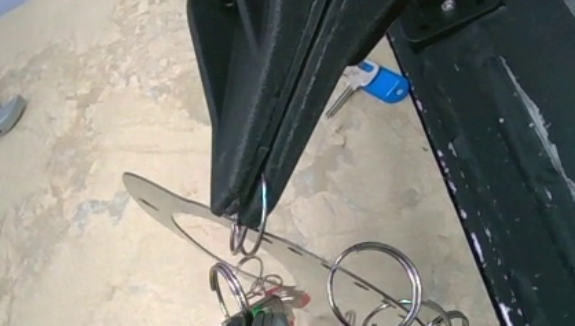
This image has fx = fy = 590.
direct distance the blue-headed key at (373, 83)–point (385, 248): 5.2 inches
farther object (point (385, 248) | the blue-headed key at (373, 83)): the blue-headed key at (373, 83)
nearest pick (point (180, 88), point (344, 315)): point (344, 315)
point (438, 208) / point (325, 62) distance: 9.9 inches
